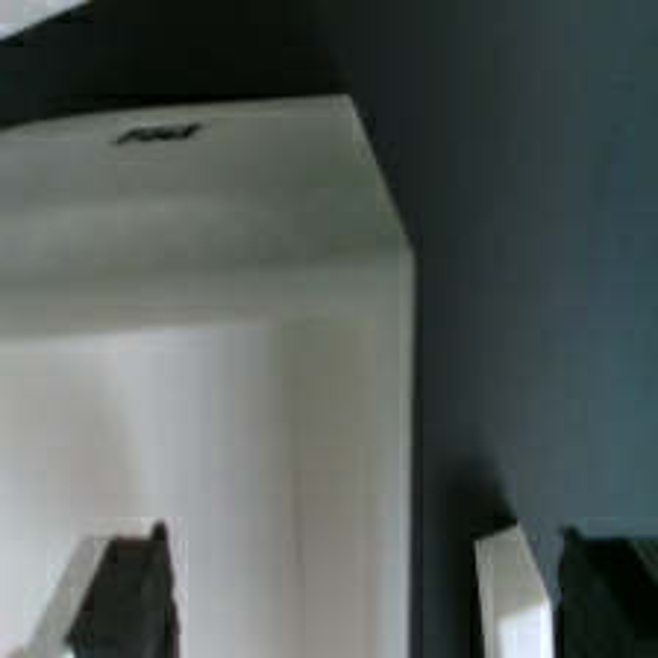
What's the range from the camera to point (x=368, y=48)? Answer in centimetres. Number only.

16.9

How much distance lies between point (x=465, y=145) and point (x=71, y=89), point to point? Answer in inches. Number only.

5.7

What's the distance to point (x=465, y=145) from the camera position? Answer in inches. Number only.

7.0

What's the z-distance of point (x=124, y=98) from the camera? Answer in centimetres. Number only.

16.9

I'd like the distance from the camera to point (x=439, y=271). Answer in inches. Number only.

7.3

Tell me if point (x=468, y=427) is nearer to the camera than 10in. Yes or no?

yes

